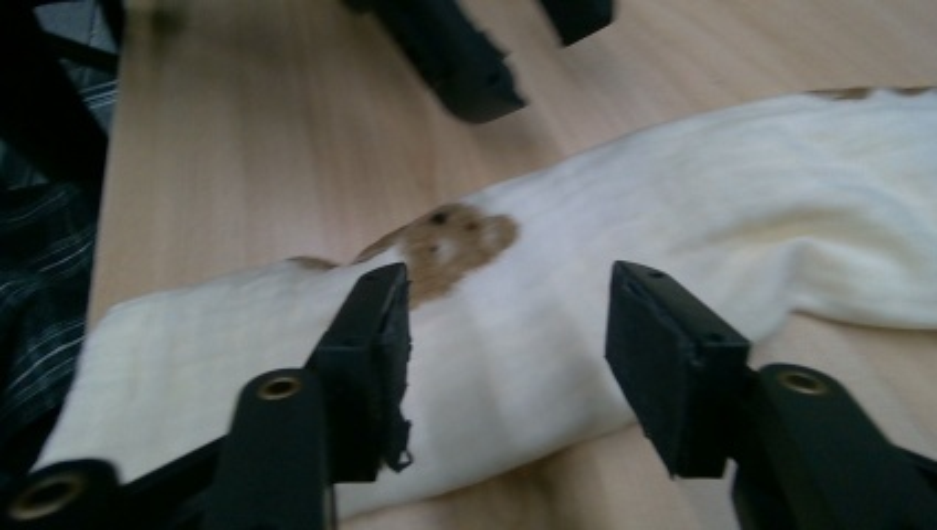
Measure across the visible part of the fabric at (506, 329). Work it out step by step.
Physical span ≈ 7.8 cm
Opposite edges: (464, 202), (547, 454)
Span in the image = √((547 − 464)² + (454 − 202)²) = 265 px
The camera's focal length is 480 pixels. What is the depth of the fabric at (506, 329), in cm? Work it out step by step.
Depth = focal length × physical span ÷ span in the image = 480 × 7.8 ÷ 265 = 14.1 cm
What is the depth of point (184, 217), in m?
0.172
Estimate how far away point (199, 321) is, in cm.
15.1
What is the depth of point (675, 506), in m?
0.113
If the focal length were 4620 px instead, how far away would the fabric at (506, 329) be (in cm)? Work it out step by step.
Depth = focal length × physical span ÷ span in the image = 4620 × 7.8 ÷ 265 = 136.0 cm
